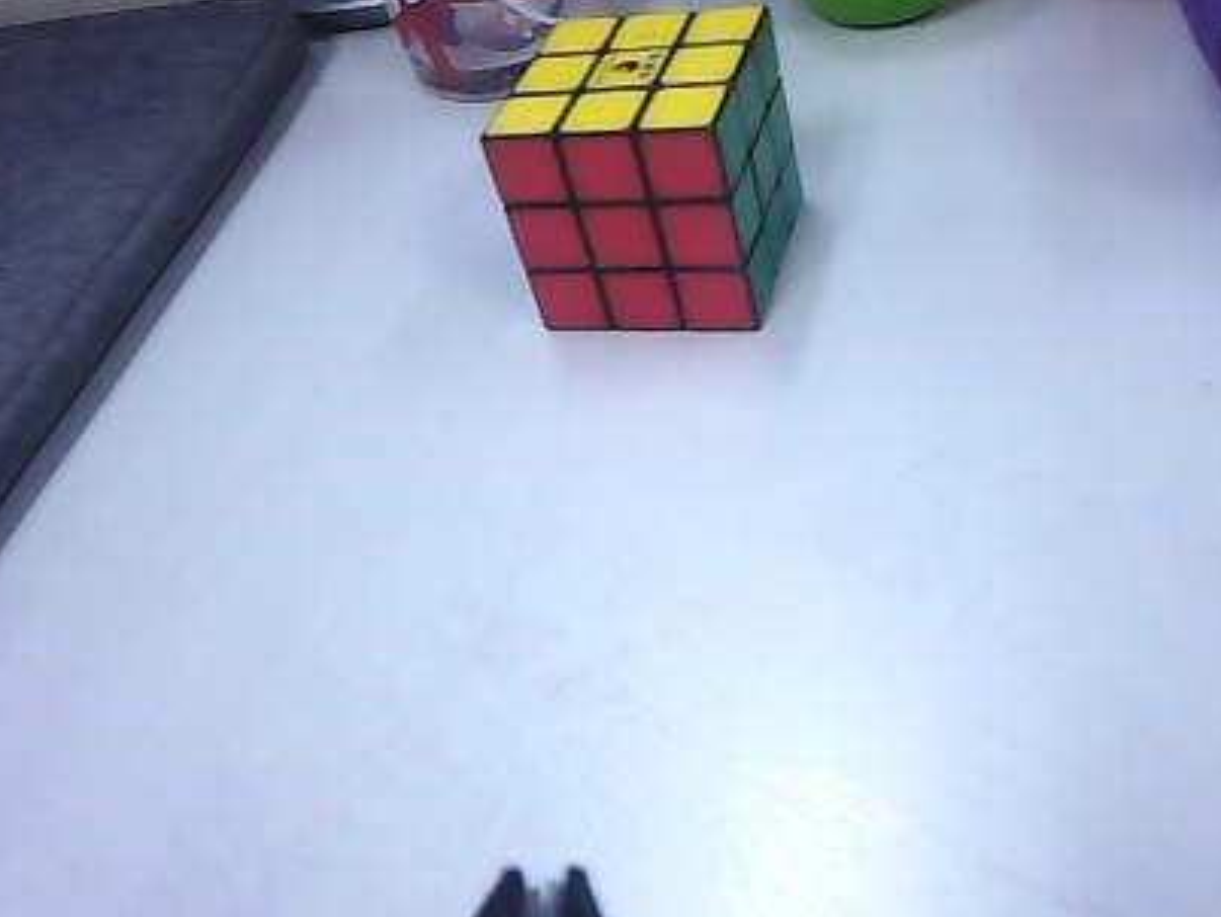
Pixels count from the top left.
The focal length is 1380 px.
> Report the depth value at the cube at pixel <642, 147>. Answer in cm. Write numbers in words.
thirty-one centimetres
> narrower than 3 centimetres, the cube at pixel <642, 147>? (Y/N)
N
